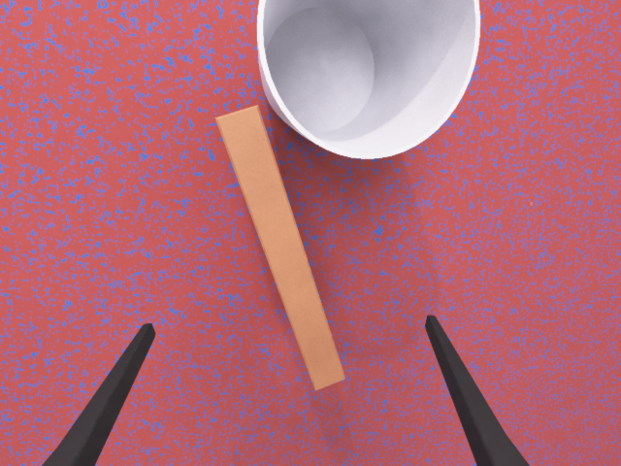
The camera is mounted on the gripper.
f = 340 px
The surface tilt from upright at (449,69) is 4°.
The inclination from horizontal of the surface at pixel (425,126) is 86°.
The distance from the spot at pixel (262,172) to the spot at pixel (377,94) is 3.4 inches.
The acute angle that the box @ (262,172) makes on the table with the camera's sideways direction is 74°.
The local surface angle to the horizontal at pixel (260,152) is 0°.
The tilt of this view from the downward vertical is 21°.
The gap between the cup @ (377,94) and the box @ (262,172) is 0.2 inches.
